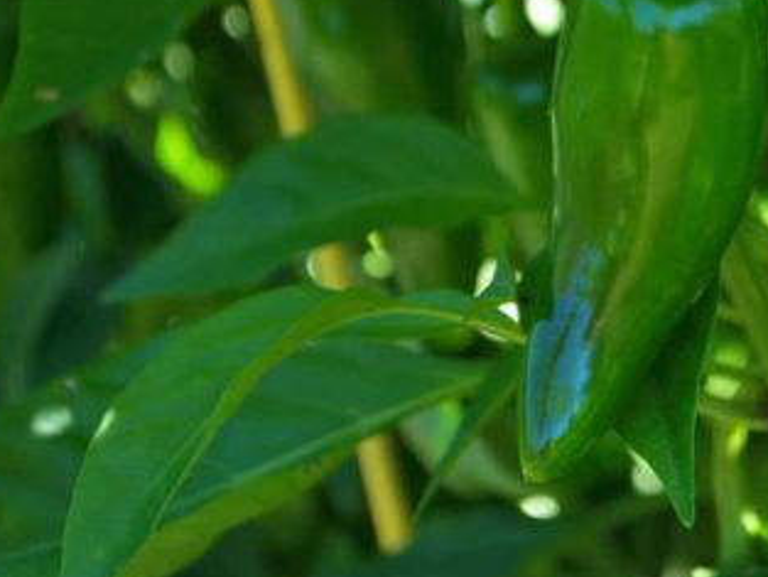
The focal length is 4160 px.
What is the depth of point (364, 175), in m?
0.66
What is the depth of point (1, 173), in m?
0.87
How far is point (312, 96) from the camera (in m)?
0.80
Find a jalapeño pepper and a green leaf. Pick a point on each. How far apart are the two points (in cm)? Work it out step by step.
Jalapeño pepper: at (644, 143), depth ≈ 52.0 cm
Green leaf: at (325, 200), depth ≈ 65.2 cm
Offset in the image plane ≈ 5.1 cm
Depth offset = 65.2 - 52.0 = 13.2 cm
Distance = √(offset in the image plane² + depth offset²) = √(5.1² + 13.2²) = 14.2 cm
